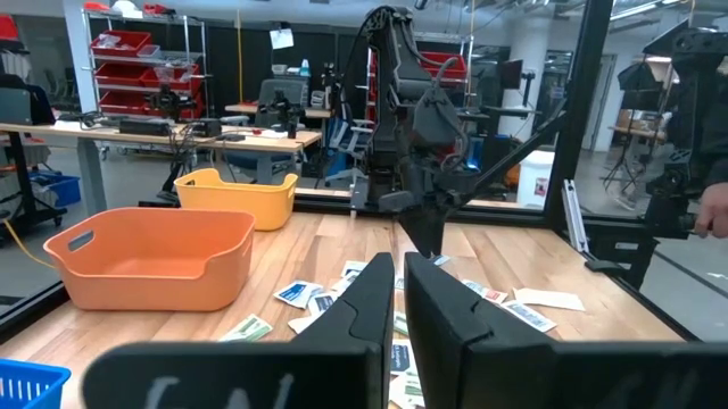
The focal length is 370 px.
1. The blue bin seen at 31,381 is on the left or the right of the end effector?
left
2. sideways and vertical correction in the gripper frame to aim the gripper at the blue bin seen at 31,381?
left 24 centimeters and down 14 centimeters
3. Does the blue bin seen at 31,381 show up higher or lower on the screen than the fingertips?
lower
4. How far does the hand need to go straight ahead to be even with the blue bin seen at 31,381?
~10 centimeters
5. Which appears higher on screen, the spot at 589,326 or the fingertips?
the fingertips
